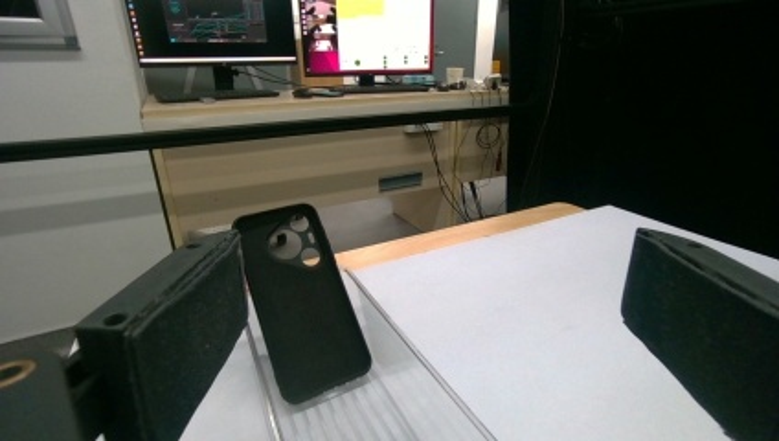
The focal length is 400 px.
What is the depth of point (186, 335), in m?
0.067
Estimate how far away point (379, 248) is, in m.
0.623
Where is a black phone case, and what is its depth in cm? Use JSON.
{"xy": [313, 333], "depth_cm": 33.6}
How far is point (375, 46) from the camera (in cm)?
182.5
